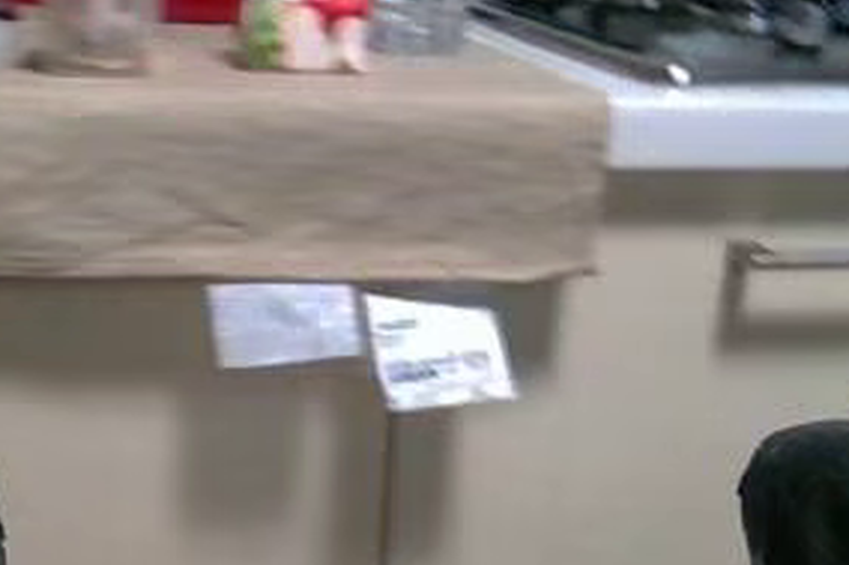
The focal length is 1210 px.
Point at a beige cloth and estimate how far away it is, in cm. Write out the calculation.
Location: (434, 168)
Edges: (278, 280), (281, 76)
Span in pixels = √((281 − 278)² + (280 − 76)²) = 204 px
Actual span ≈ 10.0 cm
Depth = focal length × actual span ÷ span in pixels = 1210 × 10.0 ÷ 204 = 59.3 cm
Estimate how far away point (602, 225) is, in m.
0.64
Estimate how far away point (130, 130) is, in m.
0.57
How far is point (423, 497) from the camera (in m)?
0.69
